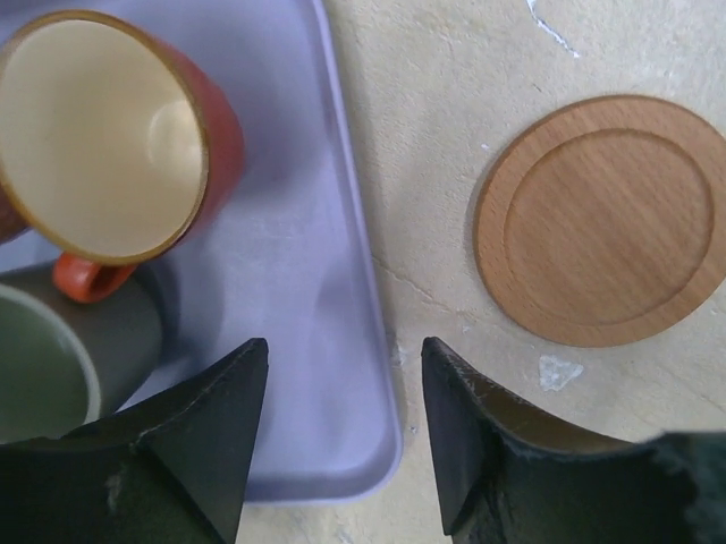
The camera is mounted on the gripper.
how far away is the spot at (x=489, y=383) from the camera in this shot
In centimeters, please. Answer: Approximately 10.4 centimeters.
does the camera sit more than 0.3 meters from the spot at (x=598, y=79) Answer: nope
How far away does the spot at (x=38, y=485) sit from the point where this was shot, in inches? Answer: That's 1.8 inches.
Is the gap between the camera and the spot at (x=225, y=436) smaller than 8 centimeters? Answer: nope
